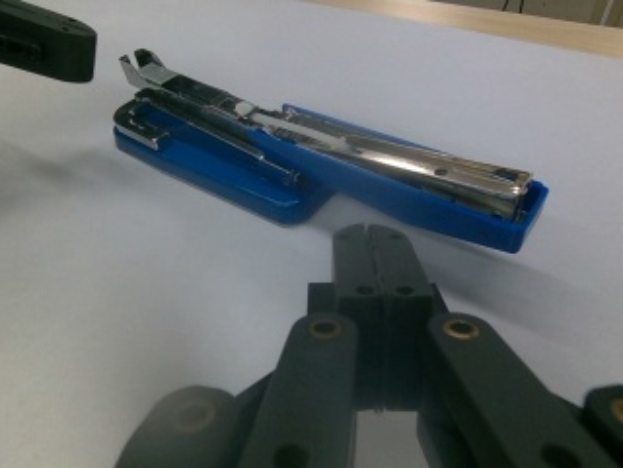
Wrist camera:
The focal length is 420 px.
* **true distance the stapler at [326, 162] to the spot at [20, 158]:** 19 centimeters
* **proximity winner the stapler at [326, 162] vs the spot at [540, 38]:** the stapler at [326, 162]
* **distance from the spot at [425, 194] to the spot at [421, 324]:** 7 centimeters
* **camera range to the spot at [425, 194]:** 13 centimeters
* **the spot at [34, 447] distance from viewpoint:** 13 centimeters
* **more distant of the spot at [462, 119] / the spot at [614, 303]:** the spot at [462, 119]
